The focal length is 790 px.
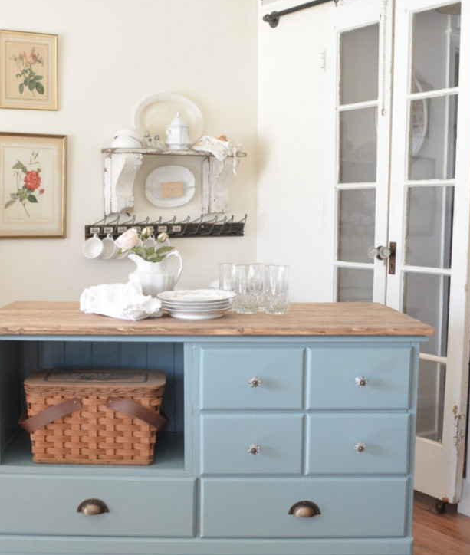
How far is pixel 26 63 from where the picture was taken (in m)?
3.74

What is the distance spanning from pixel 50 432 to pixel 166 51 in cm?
240

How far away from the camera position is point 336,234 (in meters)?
3.83

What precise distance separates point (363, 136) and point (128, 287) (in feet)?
5.44

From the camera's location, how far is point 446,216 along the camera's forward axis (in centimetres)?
329

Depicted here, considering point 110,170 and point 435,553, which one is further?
point 110,170

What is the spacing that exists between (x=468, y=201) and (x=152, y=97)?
1733mm

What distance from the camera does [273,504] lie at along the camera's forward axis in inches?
93.5

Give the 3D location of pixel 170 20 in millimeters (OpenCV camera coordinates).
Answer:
(-333, -1326, 4116)

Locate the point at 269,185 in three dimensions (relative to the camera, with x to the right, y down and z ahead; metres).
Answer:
(0.19, -0.50, 4.33)

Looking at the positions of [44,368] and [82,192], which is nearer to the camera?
[44,368]

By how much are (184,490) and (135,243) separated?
80 centimetres

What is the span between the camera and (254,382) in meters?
2.33

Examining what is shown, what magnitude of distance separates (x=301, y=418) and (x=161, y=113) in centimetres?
224

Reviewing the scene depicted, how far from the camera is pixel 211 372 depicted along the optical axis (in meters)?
2.33

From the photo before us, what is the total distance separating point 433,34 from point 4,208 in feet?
6.79

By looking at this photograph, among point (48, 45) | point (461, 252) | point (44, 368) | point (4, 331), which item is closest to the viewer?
point (4, 331)

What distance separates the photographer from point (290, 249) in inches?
165

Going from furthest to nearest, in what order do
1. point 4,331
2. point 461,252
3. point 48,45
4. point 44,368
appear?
point 48,45
point 461,252
point 44,368
point 4,331

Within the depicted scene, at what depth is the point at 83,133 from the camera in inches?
154

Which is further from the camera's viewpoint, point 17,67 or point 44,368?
point 17,67

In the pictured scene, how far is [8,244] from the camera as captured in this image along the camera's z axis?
148 inches

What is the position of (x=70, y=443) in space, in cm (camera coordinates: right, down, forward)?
(-50, 51, 238)
